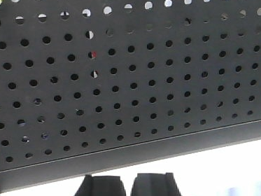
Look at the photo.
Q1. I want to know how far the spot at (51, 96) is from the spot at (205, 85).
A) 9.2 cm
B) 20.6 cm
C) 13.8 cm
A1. C) 13.8 cm

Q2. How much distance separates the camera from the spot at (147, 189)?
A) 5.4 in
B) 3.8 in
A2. B) 3.8 in

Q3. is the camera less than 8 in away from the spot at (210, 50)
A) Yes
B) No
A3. B) No

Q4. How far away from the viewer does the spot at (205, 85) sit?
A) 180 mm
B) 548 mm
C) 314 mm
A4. C) 314 mm

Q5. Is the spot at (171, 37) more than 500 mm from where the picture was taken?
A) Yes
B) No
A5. B) No

